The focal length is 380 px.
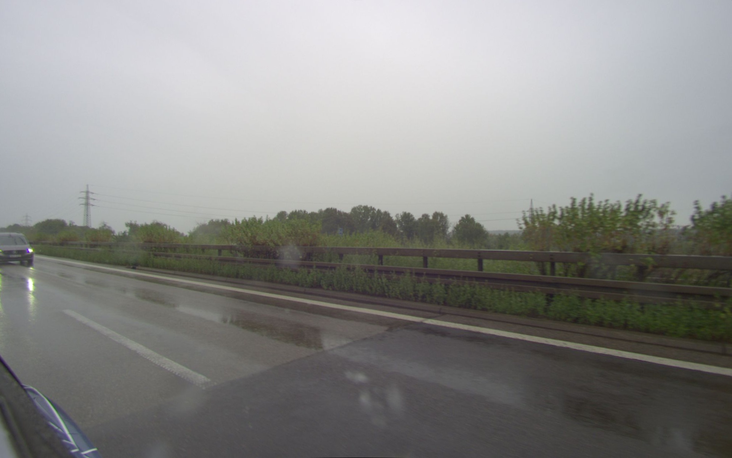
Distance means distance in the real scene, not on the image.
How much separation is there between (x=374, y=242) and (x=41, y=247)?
36.7 meters

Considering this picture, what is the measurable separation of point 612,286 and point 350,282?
5.45m

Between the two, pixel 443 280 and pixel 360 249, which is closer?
pixel 443 280

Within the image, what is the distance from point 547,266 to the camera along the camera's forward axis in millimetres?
8280

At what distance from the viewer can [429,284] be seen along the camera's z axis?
315 inches

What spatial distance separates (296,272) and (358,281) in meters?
2.41

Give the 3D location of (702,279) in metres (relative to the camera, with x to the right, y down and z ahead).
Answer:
(5.22, 0.77, 5.80)

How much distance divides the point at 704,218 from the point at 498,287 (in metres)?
3.17

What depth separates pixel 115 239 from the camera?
22.2 m

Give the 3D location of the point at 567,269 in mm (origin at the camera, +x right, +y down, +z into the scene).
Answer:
(4133, 816, 7594)

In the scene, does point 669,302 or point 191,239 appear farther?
point 191,239

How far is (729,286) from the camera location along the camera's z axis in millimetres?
5139

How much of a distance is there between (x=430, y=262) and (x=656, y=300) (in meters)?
4.16

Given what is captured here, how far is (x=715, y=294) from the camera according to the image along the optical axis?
16.9ft

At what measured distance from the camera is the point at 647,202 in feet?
19.8

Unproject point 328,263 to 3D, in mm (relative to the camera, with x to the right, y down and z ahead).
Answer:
(-852, 938, 10115)

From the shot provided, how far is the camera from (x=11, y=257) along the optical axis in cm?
2330

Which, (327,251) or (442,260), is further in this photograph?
(327,251)

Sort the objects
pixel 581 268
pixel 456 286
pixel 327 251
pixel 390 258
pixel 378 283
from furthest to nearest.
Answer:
pixel 327 251, pixel 390 258, pixel 378 283, pixel 456 286, pixel 581 268

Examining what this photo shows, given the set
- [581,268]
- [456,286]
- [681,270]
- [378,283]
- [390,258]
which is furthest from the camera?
[390,258]

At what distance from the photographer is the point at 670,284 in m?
5.46

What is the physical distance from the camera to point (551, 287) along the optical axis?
21.3 ft

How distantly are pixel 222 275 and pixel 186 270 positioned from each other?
2607mm
